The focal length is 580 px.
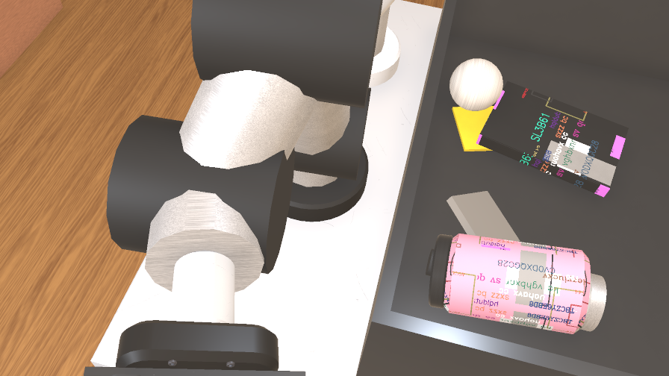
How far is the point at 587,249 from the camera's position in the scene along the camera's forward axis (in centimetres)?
70.7

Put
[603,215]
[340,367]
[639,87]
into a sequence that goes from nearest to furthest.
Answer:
[340,367], [603,215], [639,87]

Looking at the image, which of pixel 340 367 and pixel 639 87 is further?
pixel 639 87

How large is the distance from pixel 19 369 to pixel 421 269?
1007mm

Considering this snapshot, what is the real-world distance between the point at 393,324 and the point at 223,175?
6.93 inches

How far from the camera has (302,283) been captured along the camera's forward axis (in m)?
0.660

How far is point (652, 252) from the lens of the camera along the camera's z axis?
710mm

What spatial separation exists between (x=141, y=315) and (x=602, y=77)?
74.1 centimetres

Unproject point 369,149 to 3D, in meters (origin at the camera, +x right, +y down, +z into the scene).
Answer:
(0.048, -0.052, 0.784)

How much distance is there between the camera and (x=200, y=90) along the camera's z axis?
41.7cm

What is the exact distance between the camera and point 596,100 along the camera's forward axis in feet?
2.833

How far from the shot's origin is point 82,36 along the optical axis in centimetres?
188.3

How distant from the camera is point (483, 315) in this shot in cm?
55.3

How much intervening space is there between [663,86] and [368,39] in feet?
2.354

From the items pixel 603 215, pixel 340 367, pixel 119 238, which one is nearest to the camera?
pixel 119 238

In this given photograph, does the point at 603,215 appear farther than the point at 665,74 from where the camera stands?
No

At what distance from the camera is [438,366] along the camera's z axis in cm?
49.4

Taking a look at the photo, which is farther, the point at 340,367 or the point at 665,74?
the point at 665,74

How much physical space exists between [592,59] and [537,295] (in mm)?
528

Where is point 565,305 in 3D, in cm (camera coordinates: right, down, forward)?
(20.6, 10.5, 51.7)

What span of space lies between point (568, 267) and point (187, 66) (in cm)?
153.9

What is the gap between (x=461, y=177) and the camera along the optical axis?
0.761 m

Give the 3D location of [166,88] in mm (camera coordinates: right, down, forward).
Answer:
(-509, -303, 1767)
